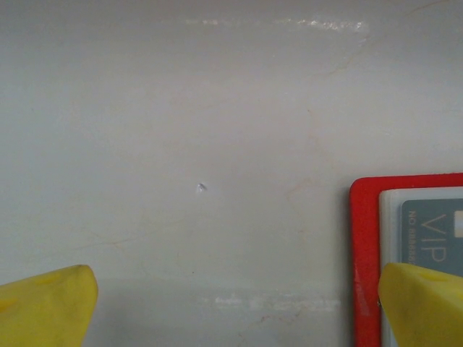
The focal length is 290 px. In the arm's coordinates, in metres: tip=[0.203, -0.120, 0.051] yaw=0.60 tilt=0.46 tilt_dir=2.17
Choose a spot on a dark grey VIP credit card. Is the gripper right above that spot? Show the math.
Dark grey VIP credit card: at (431, 245)
Going straight down, the gripper lands at: (236, 249)
Gap right in the image ≈ 0.080 m
Gap up in the image ≈ 0.005 m
Image right, in the arm's axes = (cos(yaw), sin(yaw)) = (cos(0.60), sin(0.60)) = (0.825, 0.565)
Image up, in the arm's axes = (-sin(yaw), cos(yaw)) = (-0.565, 0.825)
Move = gap right × image right + gap up × image up = 0.080 × (0.825, 0.565) + 0.005 × (-0.565, 0.825) = (0.063, 0.049) m
Goal = tip + move = (0.203, -0.120) + (0.063, 0.049) = (0.266, -0.071) m
Distance to move = √(0.063² + 0.049²) = 0.080 m
Lined up (within 0.02 m)? 0.080 ≥ 0.02, so no
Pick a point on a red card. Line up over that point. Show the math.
Red card: at (365, 189)
Going straight down, the gripper lands at: (236, 249)
Gap right in the image ≈ 0.057 m
Gap up in the image ≈ 0.027 m
Image right, in the arm's axes = (cos(yaw), sin(yaw)) = (cos(0.60), sin(0.60)) = (0.825, 0.565)
Image up, in the arm's axes = (-sin(yaw), cos(yaw)) = (-0.565, 0.825)
Move = gap right × image right + gap up × image up = 0.057 × (0.825, 0.565) + 0.027 × (-0.565, 0.825) = (0.032, 0.054) m
Goal = tip + move = (0.203, -0.120) + (0.032, 0.054) = (0.235, -0.066) m
Distance to move = √(0.032² + 0.054²) = 0.063 m
Lined up before moving (within 0.02 m)? 0.063 ≥ 0.02, so no
